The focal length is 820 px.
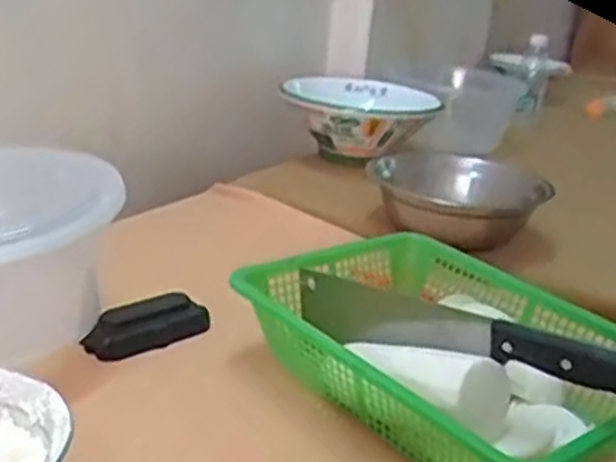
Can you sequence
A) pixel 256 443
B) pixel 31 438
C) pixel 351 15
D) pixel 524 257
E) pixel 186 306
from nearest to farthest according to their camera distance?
1. pixel 31 438
2. pixel 256 443
3. pixel 186 306
4. pixel 524 257
5. pixel 351 15

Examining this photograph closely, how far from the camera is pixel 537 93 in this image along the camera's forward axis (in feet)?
5.029

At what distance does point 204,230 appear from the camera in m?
1.010

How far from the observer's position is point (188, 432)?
2.113ft

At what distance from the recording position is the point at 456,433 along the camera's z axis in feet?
1.608

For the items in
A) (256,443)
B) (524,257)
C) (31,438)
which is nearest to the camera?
(31,438)

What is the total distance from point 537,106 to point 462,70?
0.199m

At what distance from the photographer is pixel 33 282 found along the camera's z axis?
651mm

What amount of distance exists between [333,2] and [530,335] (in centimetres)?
91.0

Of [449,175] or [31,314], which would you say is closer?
[31,314]

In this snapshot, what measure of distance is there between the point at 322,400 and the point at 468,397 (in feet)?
0.447

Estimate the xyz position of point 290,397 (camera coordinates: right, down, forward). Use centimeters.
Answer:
(-1.3, 12.6, 62.2)

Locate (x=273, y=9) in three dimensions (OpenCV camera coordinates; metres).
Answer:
(-0.059, -0.380, 1.415)

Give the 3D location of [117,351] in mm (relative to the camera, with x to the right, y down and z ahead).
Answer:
(-155, 98, 670)

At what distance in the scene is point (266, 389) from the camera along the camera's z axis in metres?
0.630

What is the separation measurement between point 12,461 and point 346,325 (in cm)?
28.2

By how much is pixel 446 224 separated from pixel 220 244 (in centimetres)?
28.6

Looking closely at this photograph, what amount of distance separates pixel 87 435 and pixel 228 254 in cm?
36.6

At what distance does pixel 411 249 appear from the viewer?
0.765 metres

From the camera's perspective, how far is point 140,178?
3.779 ft

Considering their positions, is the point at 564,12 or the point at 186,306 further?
the point at 564,12

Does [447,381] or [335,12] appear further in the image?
[335,12]

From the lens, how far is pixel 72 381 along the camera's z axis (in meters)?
0.674
